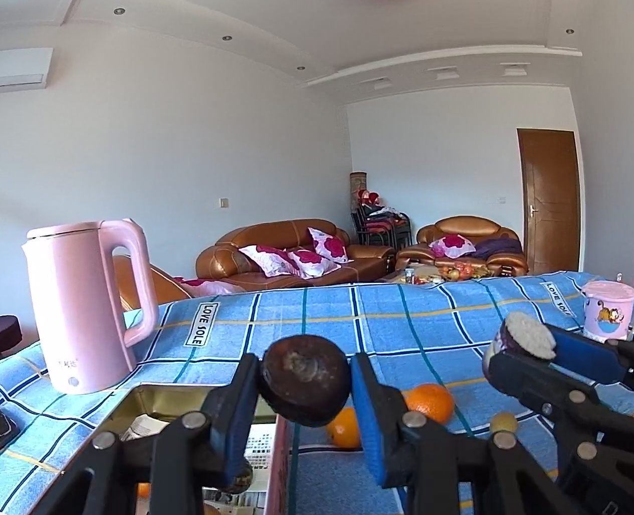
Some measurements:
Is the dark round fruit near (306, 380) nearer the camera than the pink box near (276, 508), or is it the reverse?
the dark round fruit
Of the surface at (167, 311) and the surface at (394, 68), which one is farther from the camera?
the surface at (394, 68)
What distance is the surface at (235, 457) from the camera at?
0.07 metres
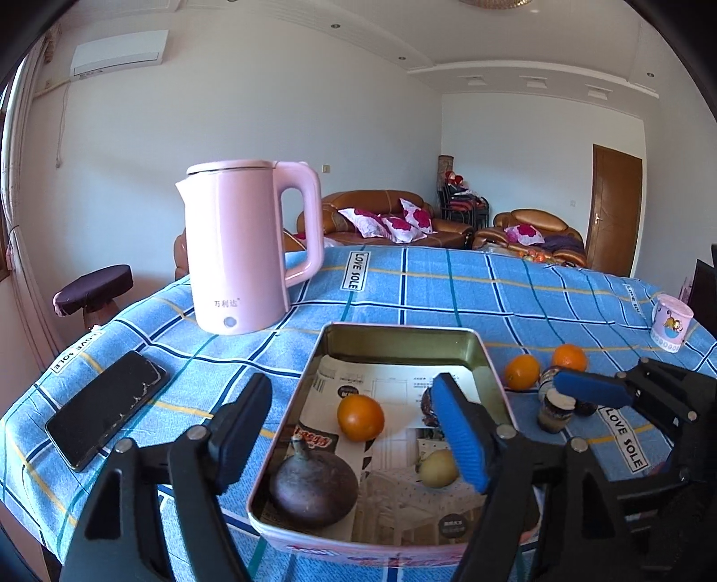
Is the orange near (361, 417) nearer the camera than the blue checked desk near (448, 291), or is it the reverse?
the orange
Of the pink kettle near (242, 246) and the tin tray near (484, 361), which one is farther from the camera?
the pink kettle
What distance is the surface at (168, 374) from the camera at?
0.24 metres
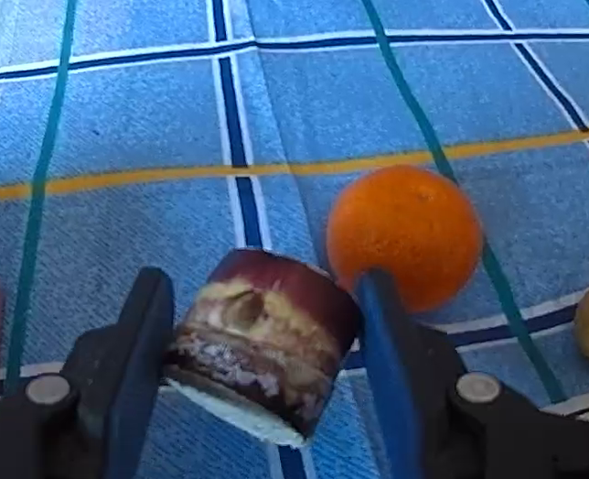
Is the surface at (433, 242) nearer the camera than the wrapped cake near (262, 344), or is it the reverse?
the wrapped cake near (262, 344)
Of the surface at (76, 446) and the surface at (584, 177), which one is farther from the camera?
the surface at (584, 177)
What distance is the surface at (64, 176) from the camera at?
0.20 metres
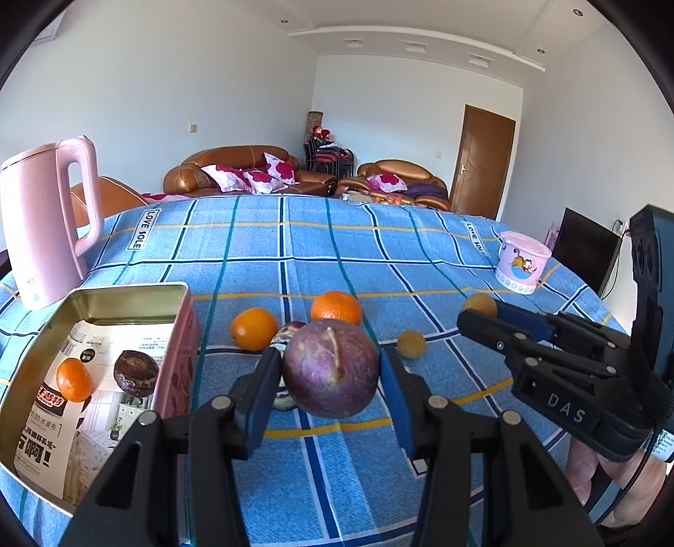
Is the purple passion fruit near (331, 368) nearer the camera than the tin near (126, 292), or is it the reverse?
the purple passion fruit
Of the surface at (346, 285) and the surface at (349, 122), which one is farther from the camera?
the surface at (349, 122)
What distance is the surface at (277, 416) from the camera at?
0.16 metres
